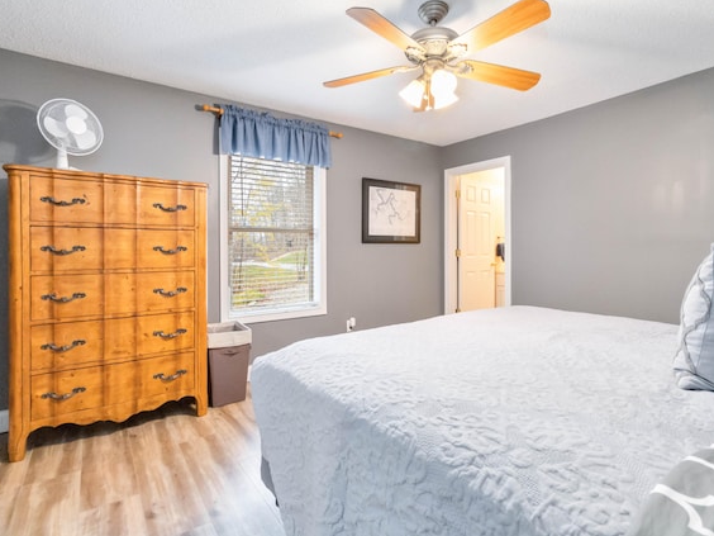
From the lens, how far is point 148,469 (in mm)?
1999

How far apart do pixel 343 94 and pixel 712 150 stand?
2.59m

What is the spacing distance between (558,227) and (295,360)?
295 cm

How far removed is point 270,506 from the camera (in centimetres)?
172

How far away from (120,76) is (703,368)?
3.51 meters

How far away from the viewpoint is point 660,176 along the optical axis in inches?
111

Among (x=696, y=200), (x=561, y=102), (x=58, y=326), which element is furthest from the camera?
(x=561, y=102)

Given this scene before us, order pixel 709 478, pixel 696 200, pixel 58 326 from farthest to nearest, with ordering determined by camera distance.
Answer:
1. pixel 696 200
2. pixel 58 326
3. pixel 709 478

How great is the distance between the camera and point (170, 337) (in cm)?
253

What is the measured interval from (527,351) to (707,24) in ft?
6.95

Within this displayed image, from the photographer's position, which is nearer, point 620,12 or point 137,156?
point 620,12

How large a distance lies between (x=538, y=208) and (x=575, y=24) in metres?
1.80

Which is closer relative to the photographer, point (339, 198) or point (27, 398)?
point (27, 398)

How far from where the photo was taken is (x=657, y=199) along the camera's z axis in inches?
112

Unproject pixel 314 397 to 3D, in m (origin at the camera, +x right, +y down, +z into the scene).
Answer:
(-0.13, 0.40, 1.21)

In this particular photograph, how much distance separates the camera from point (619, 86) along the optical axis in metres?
2.84

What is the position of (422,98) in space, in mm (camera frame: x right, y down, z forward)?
(371, -959, 2183)

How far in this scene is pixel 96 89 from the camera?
2.67m

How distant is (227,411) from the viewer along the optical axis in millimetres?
2754

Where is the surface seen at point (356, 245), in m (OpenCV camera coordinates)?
(0.00, -0.23, 3.89)

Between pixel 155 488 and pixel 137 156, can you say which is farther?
pixel 137 156

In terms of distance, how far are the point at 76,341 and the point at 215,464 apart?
1.06 m

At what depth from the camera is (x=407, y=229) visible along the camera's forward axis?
4.25 metres
